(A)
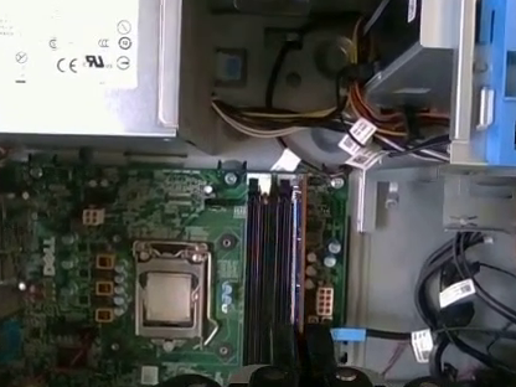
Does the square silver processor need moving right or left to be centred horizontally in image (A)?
right
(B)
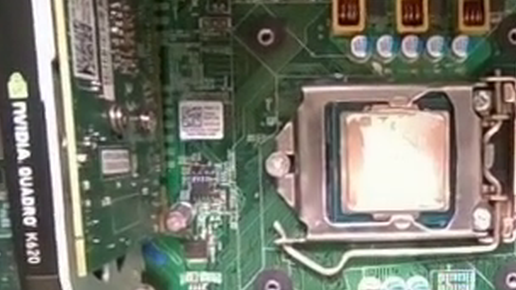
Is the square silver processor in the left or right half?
right
